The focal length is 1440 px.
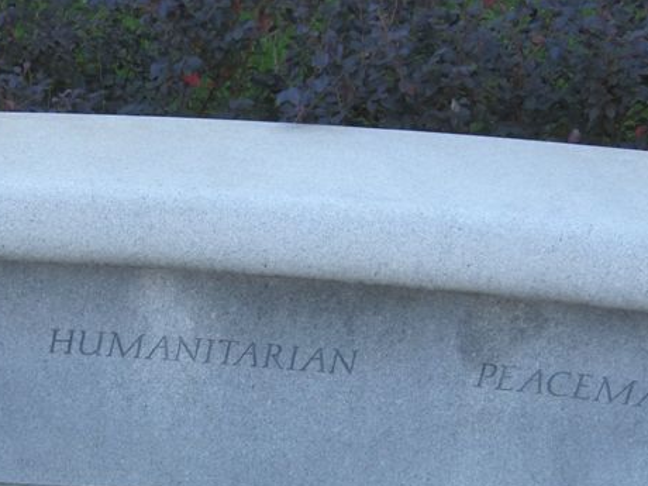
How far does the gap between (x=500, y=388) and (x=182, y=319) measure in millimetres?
741

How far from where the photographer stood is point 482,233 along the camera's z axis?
117 inches

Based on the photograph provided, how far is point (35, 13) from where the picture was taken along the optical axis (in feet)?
13.5

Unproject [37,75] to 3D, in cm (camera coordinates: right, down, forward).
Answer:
(-83, -49, 412)

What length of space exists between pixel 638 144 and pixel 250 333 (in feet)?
4.86

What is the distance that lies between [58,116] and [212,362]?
799 millimetres

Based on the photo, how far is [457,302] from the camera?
324cm

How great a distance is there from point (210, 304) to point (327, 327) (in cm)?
27

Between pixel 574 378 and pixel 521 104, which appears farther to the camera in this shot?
pixel 521 104

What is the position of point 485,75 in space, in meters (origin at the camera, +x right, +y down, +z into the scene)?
(0.44, -0.46, 4.04)

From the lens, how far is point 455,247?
298 centimetres

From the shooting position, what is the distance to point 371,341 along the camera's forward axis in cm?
329

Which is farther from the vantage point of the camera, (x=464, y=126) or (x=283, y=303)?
(x=464, y=126)

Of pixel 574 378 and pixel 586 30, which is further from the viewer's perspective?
pixel 586 30

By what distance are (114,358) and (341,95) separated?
3.29 feet

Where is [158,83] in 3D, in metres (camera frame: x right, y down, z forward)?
(-0.47, -0.45, 4.05)

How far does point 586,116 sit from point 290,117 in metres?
0.85

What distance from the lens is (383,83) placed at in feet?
12.9

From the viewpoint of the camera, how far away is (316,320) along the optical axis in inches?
129

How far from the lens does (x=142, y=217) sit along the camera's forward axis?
9.90ft

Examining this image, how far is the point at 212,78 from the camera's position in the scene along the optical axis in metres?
4.20
